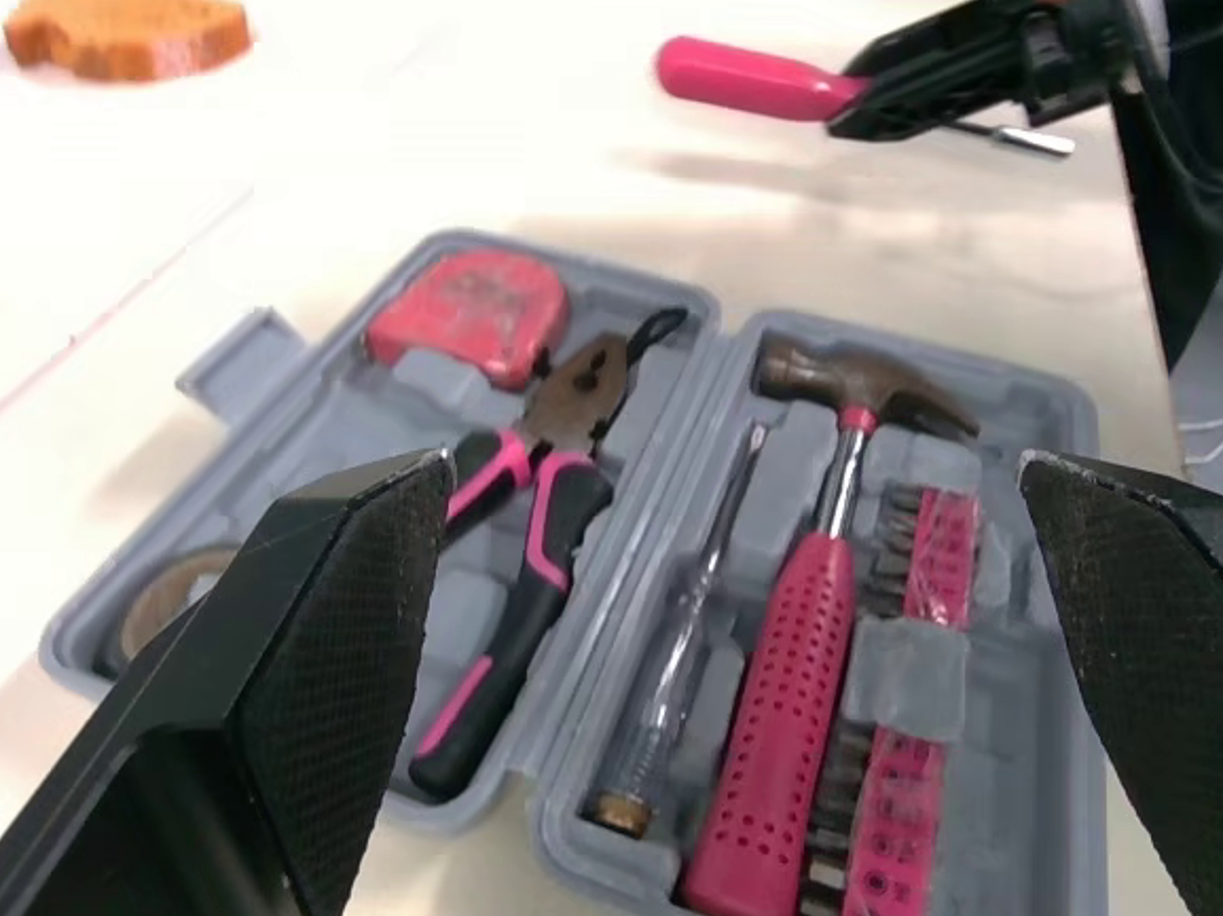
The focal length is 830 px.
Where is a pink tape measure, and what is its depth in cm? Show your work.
Pixel: (466, 312)
Edges: (394, 296), (562, 332)
Size in pixels = sqrt((562 - 394)**2 + (332 - 296)**2) = 172 px
Physical size ~ 6.0 cm
Depth = focal length * physical size / size in pixels = 830 * 6.0 / 172 = 29.0 cm
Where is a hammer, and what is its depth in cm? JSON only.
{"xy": [819, 608], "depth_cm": 21.4}
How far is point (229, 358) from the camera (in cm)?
24.6
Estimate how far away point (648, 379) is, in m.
0.27
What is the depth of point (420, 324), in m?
0.28
